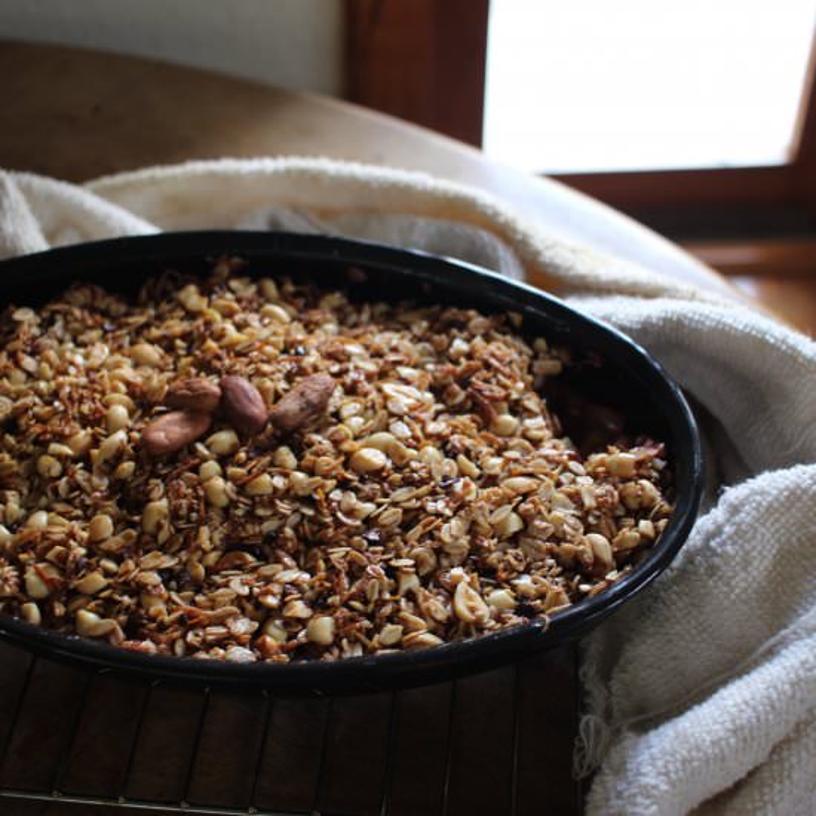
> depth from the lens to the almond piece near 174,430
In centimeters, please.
About 59.7 cm
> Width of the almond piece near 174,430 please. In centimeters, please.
About 1.2 cm
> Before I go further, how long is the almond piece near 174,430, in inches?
About 0.9 in
